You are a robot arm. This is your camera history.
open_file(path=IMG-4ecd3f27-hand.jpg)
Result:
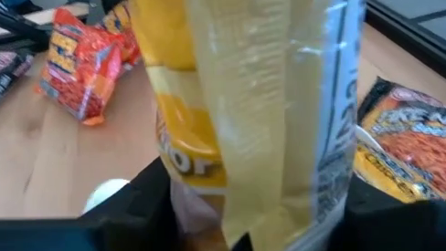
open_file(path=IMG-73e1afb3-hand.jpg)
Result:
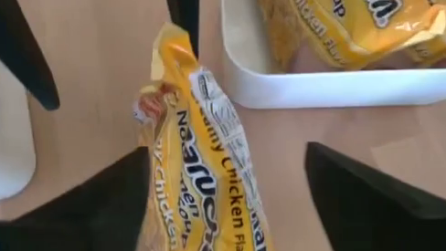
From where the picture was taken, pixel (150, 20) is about 25.6 cm away.
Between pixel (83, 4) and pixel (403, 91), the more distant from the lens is pixel (83, 4).
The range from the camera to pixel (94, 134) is 22.6 cm.
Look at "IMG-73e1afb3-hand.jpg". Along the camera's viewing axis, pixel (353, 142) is 24.0 cm out.
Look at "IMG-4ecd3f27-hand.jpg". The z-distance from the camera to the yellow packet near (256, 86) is 5.2 cm.
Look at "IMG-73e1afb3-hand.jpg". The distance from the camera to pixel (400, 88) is 19.8 cm.
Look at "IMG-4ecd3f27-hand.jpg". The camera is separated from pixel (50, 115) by 37.6 cm.
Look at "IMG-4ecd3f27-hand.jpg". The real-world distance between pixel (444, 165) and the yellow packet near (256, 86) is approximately 25.8 cm.
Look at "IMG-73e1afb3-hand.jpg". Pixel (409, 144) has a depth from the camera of 24.2 cm.
